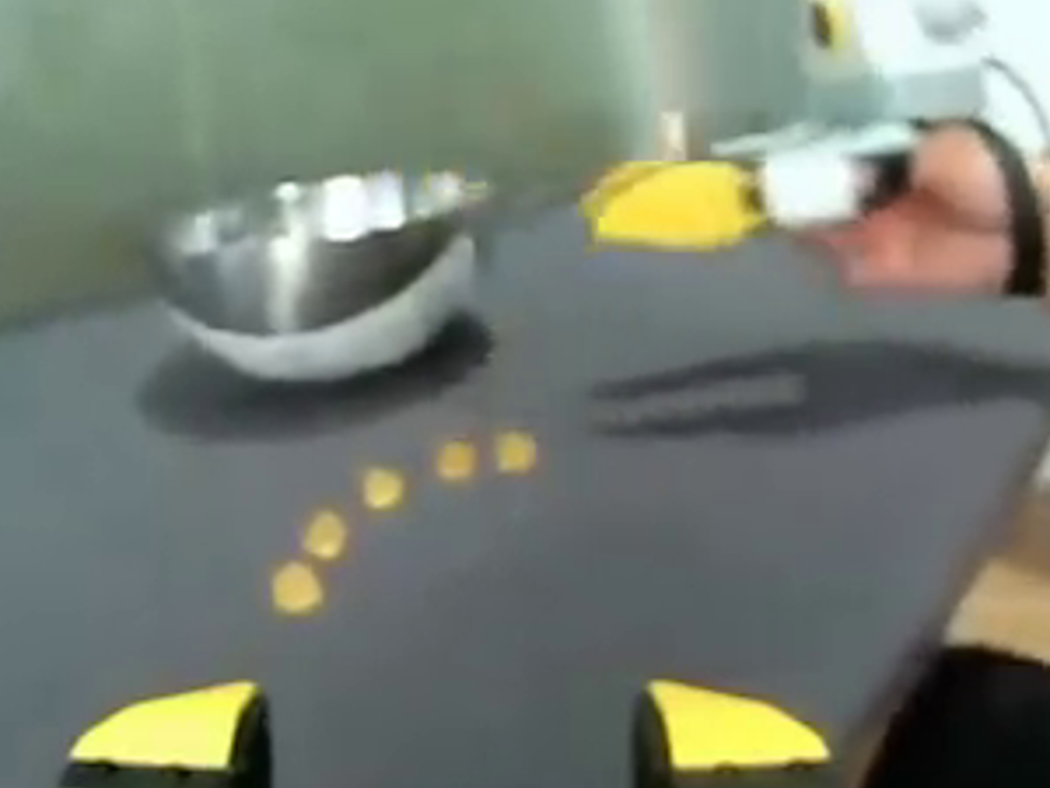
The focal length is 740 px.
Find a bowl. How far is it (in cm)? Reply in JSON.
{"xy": [327, 278], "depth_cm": 31.5}
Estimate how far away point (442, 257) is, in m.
0.333
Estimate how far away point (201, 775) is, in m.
0.076
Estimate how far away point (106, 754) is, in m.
0.078
